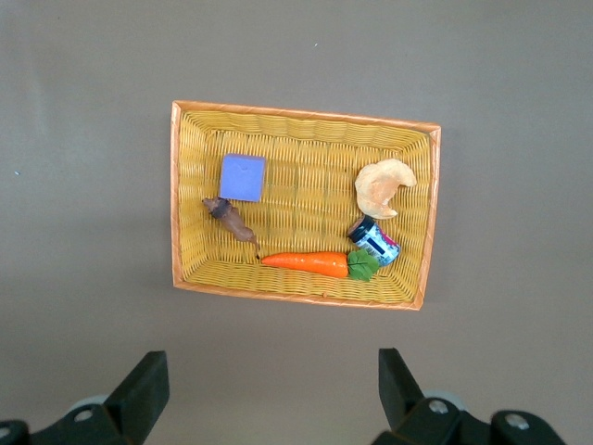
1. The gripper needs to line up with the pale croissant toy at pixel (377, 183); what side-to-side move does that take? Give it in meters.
0.132 m to the right.
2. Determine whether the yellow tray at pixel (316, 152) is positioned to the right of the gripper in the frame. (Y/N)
Y.
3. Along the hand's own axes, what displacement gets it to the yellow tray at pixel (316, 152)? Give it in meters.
0.043 m to the right, then 0.125 m up, then 0.428 m forward.
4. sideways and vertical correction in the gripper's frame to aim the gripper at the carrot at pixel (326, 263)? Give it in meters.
0.059 m to the right, then 0.052 m down.
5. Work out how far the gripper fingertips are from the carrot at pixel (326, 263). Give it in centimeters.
Roughly 41.8 cm.
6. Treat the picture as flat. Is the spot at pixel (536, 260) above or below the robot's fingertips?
Above.
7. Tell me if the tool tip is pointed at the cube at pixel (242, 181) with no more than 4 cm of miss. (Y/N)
N.
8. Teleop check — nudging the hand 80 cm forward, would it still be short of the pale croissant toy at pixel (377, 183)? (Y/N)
N.
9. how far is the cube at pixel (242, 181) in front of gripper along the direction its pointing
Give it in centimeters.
Roughly 36.9 cm.
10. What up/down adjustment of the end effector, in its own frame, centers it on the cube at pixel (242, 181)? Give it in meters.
0.080 m up.
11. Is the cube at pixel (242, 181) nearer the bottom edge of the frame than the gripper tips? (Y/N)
N.
